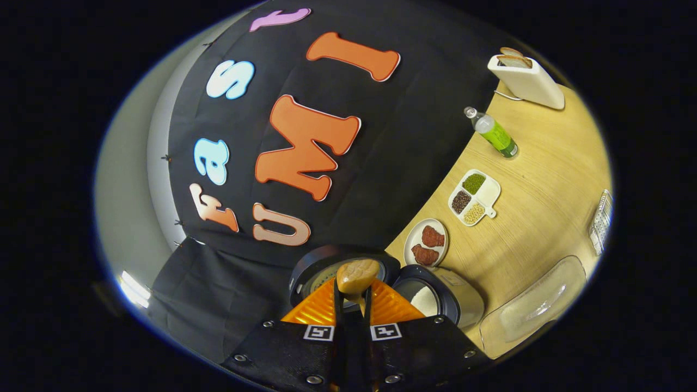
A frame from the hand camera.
How much distance separates the camera from the surface at [364, 220]? No need to be exact. Reply in plain English. Answer: About 786 millimeters from the camera.
How much distance separates the camera from the surface at [228, 170]? No need to be exact. Reply in plain English. Answer: About 640 millimeters from the camera.
How much distance separates the camera from the surface at [238, 215]? No need to be exact. Reply in plain English. Answer: About 777 millimeters from the camera.
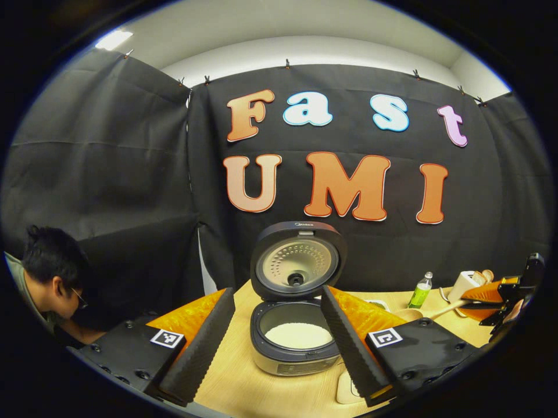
How much distance separates the camera from the surface at [413, 210]? No need to be exact. Reply in plain English. Answer: About 681 millimeters from the camera.
How much distance separates the camera from the surface at [250, 138]? No need to be exact. Reply in plain English. Answer: About 888 millimeters from the camera.
How much distance separates the camera from the surface at [224, 176]? No need to be exact. Reply in plain English. Answer: About 1011 millimeters from the camera.
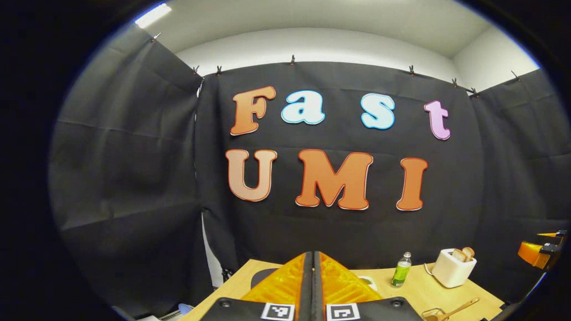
How much distance separates the camera from the surface at [189, 270]? No need to be exact. Reply in plain English. Answer: About 823 millimeters from the camera.
How much distance separates the camera from the surface at [418, 270]? No need to be exact. Reply in plain English. Answer: About 550 millimeters from the camera.
How much distance separates the camera from the surface at [350, 221]? No need to be exact. Reply in plain English. Answer: About 791 millimeters from the camera.
